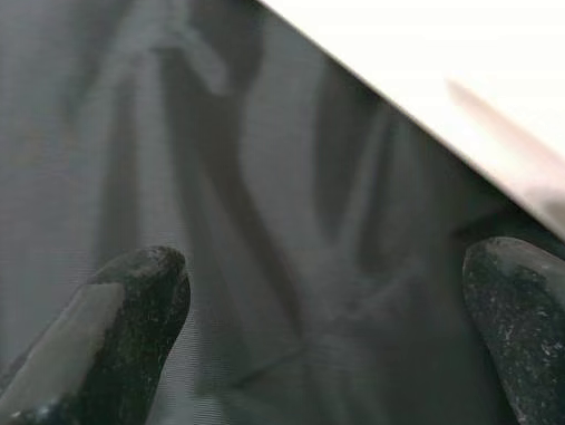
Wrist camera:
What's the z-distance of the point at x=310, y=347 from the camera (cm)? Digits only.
13.4
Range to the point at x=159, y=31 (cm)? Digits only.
18.8
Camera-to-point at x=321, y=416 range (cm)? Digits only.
12.2
